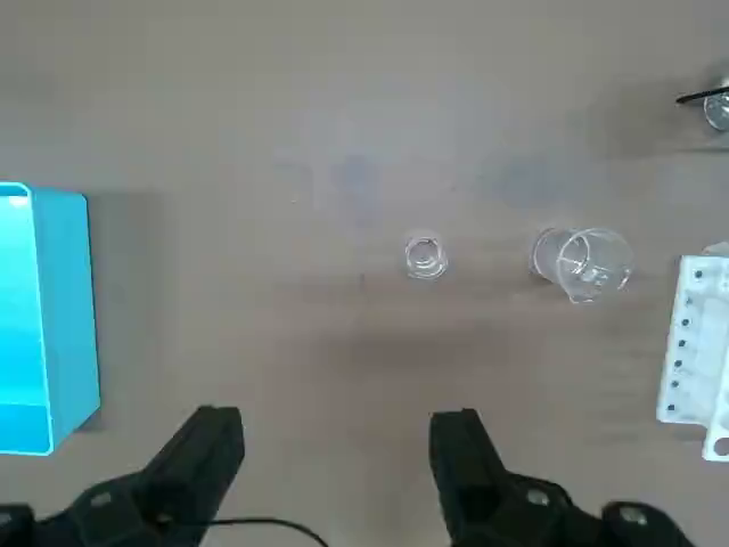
Operator: Give me the depth of the point at <562, 356>. (in inches) Leave out the unit.
Robot: 22.7
Operator: How far away does the graduated cylinder at <582, 261> sit from the point where this was shot, in inches? Leave out the unit.
Robot: 21.8
Operator: Work out how far the point at <352, 391> is from the camera's viewpoint. (in inches) Leave out the unit.
Robot: 23.6
Operator: Compared with the point at <365, 486>, is the point at <693, 204> farther from the camera?
Robot: Nope.
